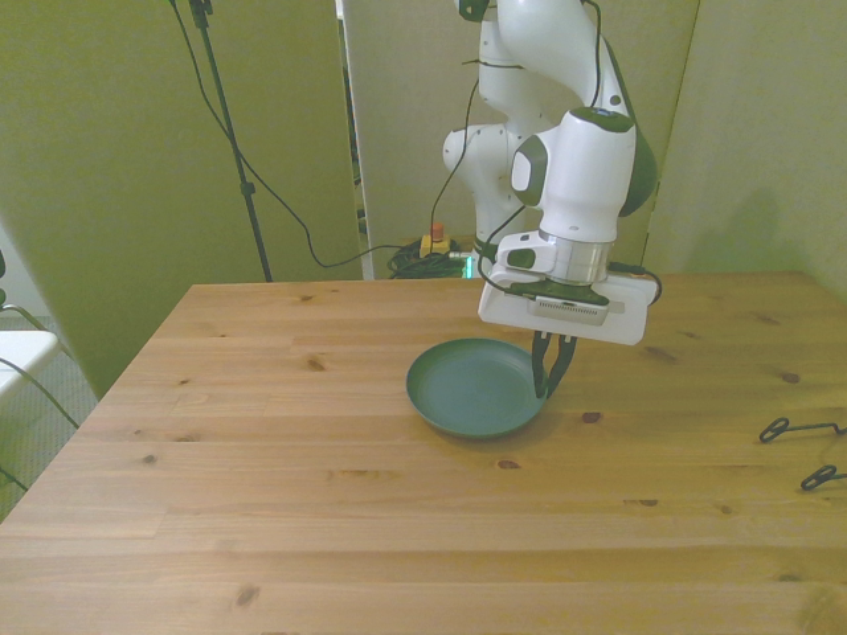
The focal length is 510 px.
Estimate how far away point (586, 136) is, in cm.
51.3
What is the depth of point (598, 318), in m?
0.606
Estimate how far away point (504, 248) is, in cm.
60.1
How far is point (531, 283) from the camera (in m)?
0.600
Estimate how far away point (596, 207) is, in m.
0.533
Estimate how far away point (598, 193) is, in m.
0.526
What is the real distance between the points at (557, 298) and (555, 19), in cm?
35.5
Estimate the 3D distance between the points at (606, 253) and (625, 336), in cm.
11.1
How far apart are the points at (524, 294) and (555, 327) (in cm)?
5.6
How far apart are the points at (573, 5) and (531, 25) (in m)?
0.060
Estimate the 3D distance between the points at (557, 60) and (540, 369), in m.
0.409
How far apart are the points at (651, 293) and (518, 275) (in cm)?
15.7
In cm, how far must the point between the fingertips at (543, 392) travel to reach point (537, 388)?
1.8
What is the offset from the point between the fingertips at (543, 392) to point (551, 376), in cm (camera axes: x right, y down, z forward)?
0.4, -2.4, -2.5
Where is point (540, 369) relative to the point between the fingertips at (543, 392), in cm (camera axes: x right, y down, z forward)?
-0.9, -3.3, -2.5
